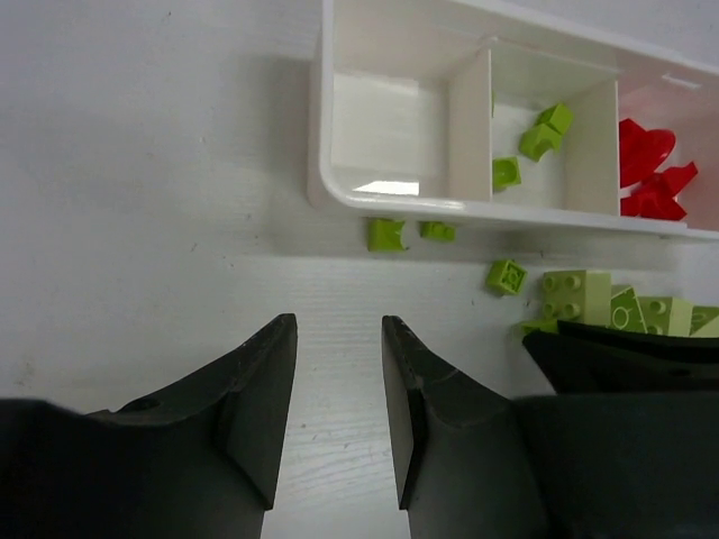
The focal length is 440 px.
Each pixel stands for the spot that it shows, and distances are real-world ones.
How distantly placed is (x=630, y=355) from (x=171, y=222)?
219 mm

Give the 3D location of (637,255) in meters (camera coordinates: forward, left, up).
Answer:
(0.303, -0.191, 0.014)

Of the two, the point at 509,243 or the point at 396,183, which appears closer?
the point at 396,183

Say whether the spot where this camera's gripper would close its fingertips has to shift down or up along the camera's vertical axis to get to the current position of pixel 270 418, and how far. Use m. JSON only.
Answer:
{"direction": "down", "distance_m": 0.018}

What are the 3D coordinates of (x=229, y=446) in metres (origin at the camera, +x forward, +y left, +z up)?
(0.072, 0.022, -0.028)

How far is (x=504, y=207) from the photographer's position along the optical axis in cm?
18.9

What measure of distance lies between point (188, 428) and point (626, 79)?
288 mm

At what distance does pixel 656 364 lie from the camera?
0.188 meters

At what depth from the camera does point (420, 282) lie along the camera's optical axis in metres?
0.244

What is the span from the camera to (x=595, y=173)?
255 millimetres

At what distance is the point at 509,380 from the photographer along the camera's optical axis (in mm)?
262

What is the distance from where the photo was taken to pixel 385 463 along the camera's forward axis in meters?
0.233

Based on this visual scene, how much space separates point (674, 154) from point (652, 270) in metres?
0.087

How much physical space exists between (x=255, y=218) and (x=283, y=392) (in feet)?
0.365

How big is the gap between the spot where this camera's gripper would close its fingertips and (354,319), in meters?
0.080

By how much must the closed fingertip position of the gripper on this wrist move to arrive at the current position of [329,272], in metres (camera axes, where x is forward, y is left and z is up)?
(0.076, 0.011, 0.018)

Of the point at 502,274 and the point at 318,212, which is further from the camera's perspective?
the point at 502,274

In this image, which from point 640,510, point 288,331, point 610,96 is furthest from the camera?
point 610,96

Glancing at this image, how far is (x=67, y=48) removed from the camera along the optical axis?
0.618 ft

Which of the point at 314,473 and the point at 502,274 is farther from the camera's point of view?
the point at 502,274

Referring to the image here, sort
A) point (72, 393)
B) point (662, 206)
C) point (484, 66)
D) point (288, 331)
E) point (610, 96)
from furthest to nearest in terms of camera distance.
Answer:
point (662, 206) > point (610, 96) > point (484, 66) > point (72, 393) > point (288, 331)

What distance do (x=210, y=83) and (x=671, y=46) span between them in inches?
13.08

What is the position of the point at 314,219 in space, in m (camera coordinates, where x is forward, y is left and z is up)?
(0.224, 0.025, 0.029)

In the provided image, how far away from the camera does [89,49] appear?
0.191m

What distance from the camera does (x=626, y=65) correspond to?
0.765 ft

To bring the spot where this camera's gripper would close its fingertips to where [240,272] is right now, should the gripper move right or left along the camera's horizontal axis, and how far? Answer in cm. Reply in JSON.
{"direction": "left", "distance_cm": 5.2}

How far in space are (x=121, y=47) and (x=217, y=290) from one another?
11.7cm
